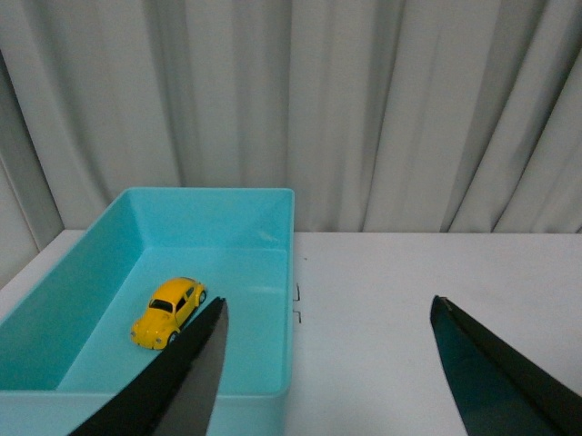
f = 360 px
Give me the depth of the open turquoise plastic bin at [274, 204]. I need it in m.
about 0.519 metres
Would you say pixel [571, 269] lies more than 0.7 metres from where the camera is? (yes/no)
no
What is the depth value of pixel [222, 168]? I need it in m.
about 0.545 metres
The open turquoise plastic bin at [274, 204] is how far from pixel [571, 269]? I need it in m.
about 0.452 metres
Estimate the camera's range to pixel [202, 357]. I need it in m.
about 0.078 metres
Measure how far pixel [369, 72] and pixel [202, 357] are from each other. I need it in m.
about 0.468 metres
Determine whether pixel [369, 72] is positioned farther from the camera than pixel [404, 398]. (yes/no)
yes
